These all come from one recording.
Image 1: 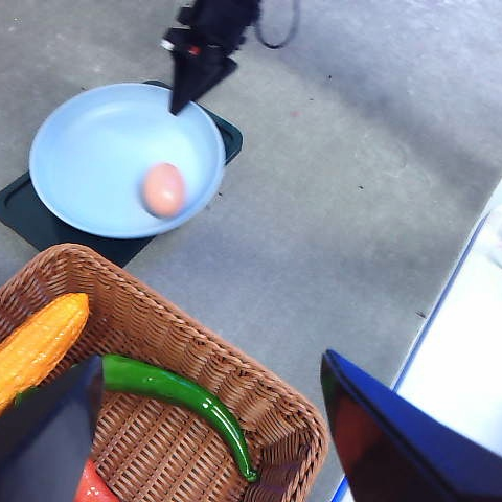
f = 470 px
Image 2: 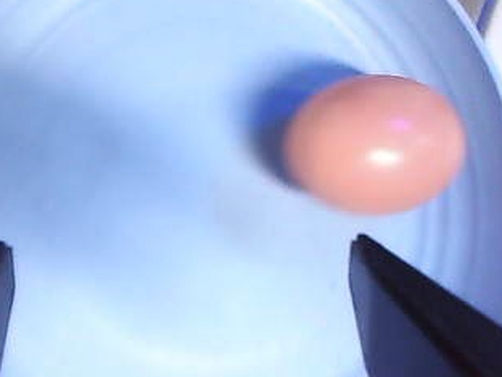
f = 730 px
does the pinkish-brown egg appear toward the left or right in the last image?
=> right
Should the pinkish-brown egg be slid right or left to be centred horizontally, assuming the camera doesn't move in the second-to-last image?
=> right
